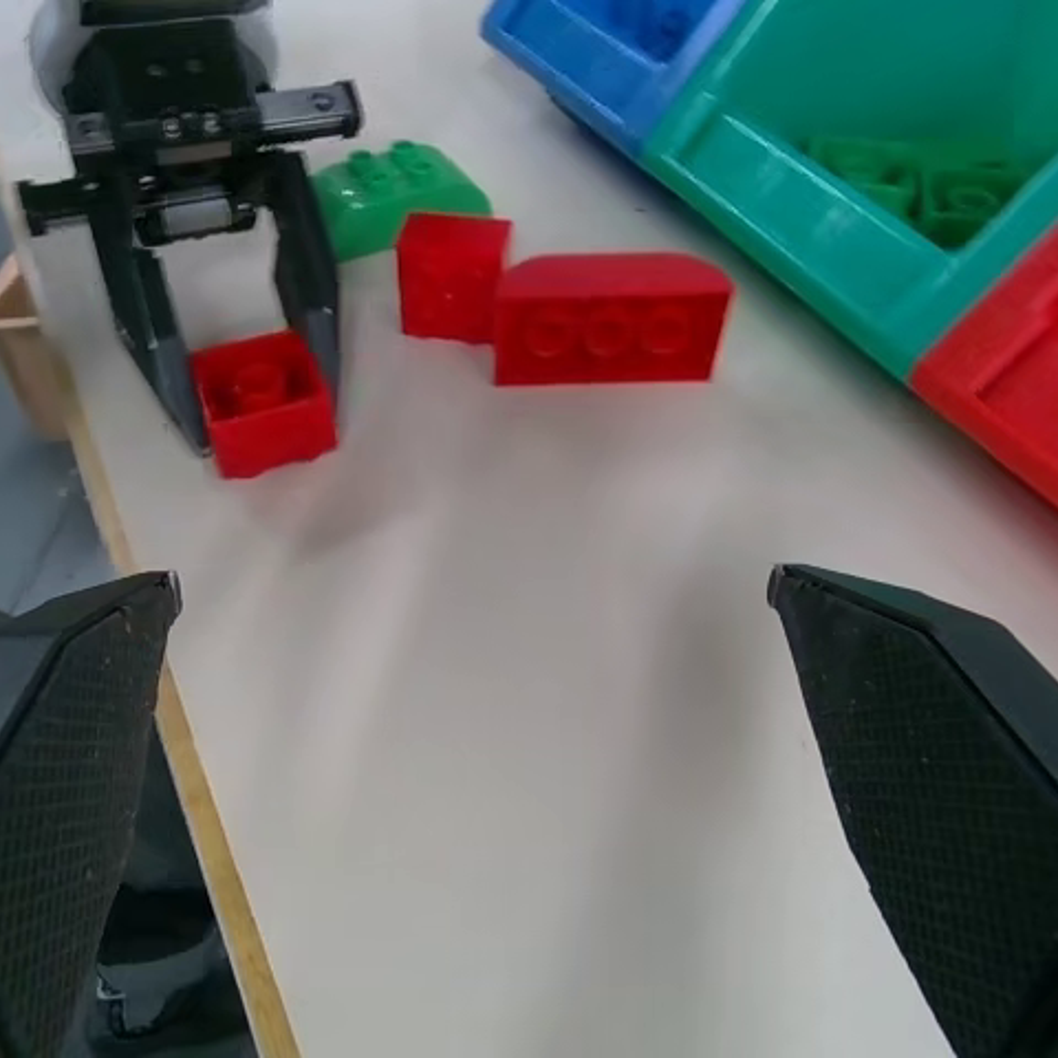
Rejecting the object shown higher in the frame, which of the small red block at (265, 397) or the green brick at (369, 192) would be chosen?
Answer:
the small red block
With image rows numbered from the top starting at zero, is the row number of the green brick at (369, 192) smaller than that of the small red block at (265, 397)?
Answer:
yes
